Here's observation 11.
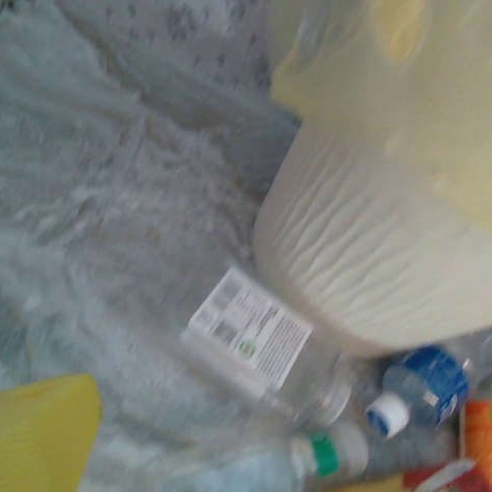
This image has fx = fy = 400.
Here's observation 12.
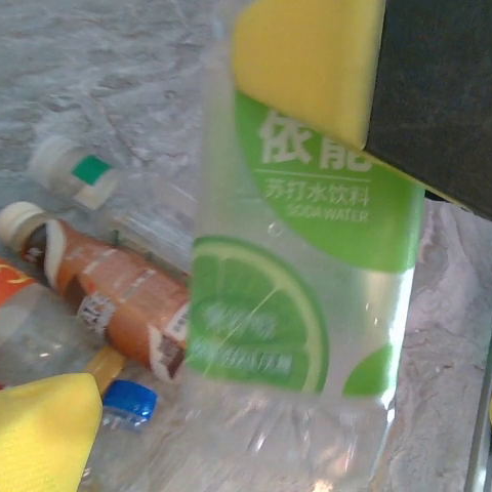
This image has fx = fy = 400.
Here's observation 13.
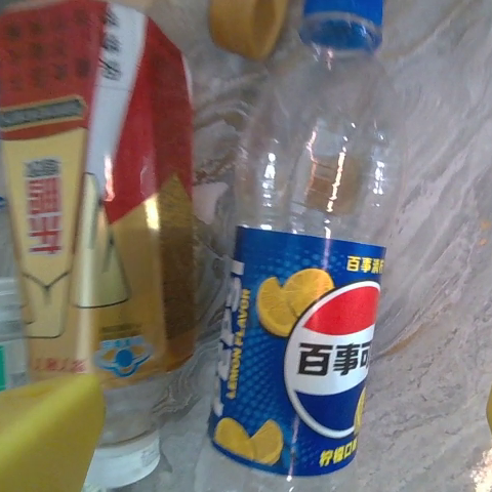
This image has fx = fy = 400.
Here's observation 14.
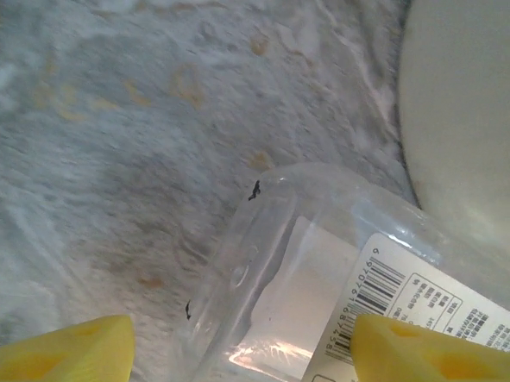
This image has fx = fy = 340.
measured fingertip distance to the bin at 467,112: 4.2 in
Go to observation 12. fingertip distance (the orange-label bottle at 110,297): 7.5 in
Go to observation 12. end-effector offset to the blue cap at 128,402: 3.7 in to the left, 4.3 in down and 3.9 in forward
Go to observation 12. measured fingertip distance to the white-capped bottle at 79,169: 10.3 in
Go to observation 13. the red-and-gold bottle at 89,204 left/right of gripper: left
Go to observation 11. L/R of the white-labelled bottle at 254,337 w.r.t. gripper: left
